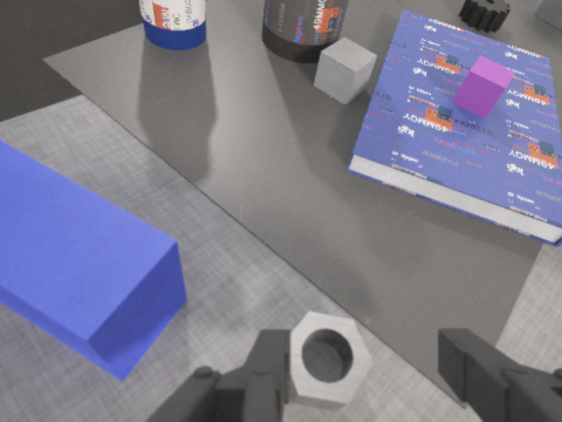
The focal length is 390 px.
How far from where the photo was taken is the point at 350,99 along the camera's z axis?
0.876 feet

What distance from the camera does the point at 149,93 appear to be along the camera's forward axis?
248 mm

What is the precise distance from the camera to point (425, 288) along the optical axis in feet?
0.622

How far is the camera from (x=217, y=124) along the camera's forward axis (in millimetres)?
239

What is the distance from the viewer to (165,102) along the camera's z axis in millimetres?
245

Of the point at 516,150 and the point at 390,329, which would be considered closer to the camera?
the point at 390,329

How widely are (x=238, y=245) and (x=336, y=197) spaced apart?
6.3cm

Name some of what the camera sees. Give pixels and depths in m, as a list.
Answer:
- book [461,144]: 0.233 m
- gear [485,14]: 0.346 m
- nut [347,351]: 0.158 m
- block [53,250]: 0.127 m
- cube [344,69]: 0.249 m

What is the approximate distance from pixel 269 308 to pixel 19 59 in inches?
71.42

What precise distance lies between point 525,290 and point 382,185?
3.70 inches

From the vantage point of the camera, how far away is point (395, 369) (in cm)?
16.6

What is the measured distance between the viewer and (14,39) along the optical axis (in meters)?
1.623

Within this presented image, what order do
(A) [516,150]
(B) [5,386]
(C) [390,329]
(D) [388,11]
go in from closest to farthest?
(B) [5,386], (C) [390,329], (A) [516,150], (D) [388,11]

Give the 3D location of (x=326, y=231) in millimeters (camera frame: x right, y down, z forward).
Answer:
(24, 11, 203)

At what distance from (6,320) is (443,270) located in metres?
0.197

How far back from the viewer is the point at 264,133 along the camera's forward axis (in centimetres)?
24.0

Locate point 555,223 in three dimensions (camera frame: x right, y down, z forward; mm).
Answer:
(151, 7, 205)
